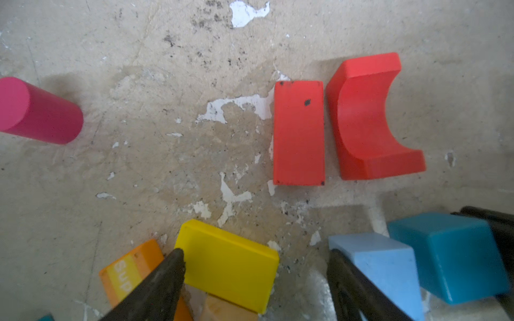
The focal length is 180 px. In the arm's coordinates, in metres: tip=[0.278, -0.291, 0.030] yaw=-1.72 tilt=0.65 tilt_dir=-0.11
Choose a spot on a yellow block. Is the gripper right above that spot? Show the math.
Yellow block: pixel (227, 264)
Spot straight below the gripper: (254, 259)
Error right in the picture ~ -0.016 m
Error up in the picture ~ -0.003 m
Picture right, in the arm's axes = (cos(yaw), sin(yaw)) = (cos(-1.72), sin(-1.72)) = (-0.149, -0.989)
Picture up, in the arm's axes = (-sin(yaw), cos(yaw)) = (0.989, -0.149)
Move = error right * picture right + error up * picture up = -0.016 * (-0.149, -0.989) + (-0.003) * (0.989, -0.149) = (-0.001, 0.016) m
New position = tip + move = (0.278, -0.291) + (-0.001, 0.016) = (0.277, -0.275) m
Length of the move = sqrt((-0.001)**2 + 0.016**2) = 0.016 m
Lined up (within 0.02 m)? 0.016 < 0.02, so yes
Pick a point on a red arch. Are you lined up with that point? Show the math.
Red arch: pixel (367, 119)
Spot straight below the gripper: (254, 259)
Error right in the picture ~ 0.069 m
Error up in the picture ~ 0.074 m
Picture right, in the arm's axes = (cos(yaw), sin(yaw)) = (cos(-1.72), sin(-1.72)) = (-0.149, -0.989)
Picture up, in the arm's axes = (-sin(yaw), cos(yaw)) = (0.989, -0.149)
Move = error right * picture right + error up * picture up = 0.069 * (-0.149, -0.989) + 0.074 * (0.989, -0.149) = (0.063, -0.079) m
New position = tip + move = (0.278, -0.291) + (0.063, -0.079) = (0.341, -0.370) m
Length of the move = sqrt(0.063**2 + (-0.079)**2) = 0.101 m
Lined up (within 0.02 m)? 0.101 >= 0.02, so no
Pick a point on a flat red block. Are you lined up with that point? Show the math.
Flat red block: pixel (299, 133)
Spot straight below the gripper: (254, 259)
Error right in the picture ~ 0.027 m
Error up in the picture ~ 0.066 m
Picture right, in the arm's axes = (cos(yaw), sin(yaw)) = (cos(-1.72), sin(-1.72)) = (-0.149, -0.989)
Picture up, in the arm's axes = (-sin(yaw), cos(yaw)) = (0.989, -0.149)
Move = error right * picture right + error up * picture up = 0.027 * (-0.149, -0.989) + 0.066 * (0.989, -0.149) = (0.061, -0.037) m
New position = tip + move = (0.278, -0.291) + (0.061, -0.037) = (0.339, -0.328) m
Length of the move = sqrt(0.061**2 + (-0.037)**2) = 0.071 m
Lined up (within 0.02 m)? 0.071 >= 0.02, so no
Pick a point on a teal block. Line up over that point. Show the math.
Teal block: pixel (450, 256)
Spot straight below the gripper: (254, 259)
Error right in the picture ~ 0.089 m
Error up in the picture ~ 0.006 m
Picture right, in the arm's axes = (cos(yaw), sin(yaw)) = (cos(-1.72), sin(-1.72)) = (-0.149, -0.989)
Picture up, in the arm's axes = (-sin(yaw), cos(yaw)) = (0.989, -0.149)
Move = error right * picture right + error up * picture up = 0.089 * (-0.149, -0.989) + 0.006 * (0.989, -0.149) = (-0.007, -0.089) m
New position = tip + move = (0.278, -0.291) + (-0.007, -0.089) = (0.271, -0.380) m
Length of the move = sqrt((-0.007)**2 + (-0.089)**2) = 0.089 m
Already lined up (within 0.02 m)? 0.089 >= 0.02, so no
